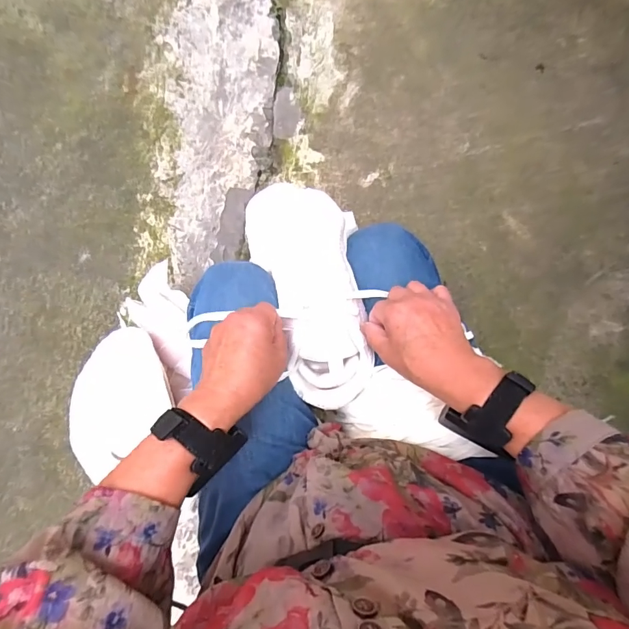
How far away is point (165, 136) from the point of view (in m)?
0.906

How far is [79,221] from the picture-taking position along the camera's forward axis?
90.1cm

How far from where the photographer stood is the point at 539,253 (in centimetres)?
90.5

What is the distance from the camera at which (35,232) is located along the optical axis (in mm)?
905

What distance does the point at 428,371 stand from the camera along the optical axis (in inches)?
14.03

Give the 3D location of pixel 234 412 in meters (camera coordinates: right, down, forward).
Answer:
(-0.063, 0.078, 0.335)

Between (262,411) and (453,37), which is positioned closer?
(262,411)

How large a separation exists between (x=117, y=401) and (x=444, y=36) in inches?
38.74

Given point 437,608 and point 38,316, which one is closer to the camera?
point 437,608

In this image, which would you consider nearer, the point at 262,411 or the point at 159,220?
the point at 262,411

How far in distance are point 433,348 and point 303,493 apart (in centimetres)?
16.1

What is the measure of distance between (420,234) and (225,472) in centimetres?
65.4

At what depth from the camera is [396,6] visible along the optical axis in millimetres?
919

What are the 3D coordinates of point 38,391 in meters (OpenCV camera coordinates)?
(-0.571, 0.159, 0.870)

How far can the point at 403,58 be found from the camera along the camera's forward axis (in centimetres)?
91.9

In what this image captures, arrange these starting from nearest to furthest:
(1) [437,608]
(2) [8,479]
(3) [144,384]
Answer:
(1) [437,608]
(3) [144,384]
(2) [8,479]

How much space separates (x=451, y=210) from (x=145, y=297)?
64.2cm

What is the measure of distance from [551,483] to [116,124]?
1010 mm

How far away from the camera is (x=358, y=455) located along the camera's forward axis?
14.74 inches

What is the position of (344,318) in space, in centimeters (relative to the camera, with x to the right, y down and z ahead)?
(3.2, 0.4, 44.6)

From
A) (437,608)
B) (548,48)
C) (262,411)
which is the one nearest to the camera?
(437,608)

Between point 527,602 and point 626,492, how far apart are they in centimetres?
12.0

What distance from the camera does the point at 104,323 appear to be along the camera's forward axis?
884 mm
